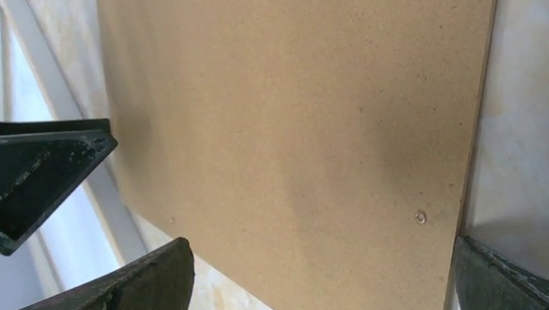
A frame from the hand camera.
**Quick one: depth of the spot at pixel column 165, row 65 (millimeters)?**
284 millimeters.

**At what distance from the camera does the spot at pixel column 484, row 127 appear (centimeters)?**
12.8 centimeters.

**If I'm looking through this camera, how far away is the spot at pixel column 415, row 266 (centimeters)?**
15.6 centimeters.

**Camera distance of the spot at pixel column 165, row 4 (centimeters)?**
27.0 centimeters.

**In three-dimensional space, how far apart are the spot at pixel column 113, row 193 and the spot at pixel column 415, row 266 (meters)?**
0.310 meters.

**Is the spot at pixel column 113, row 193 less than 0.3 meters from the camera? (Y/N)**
N.

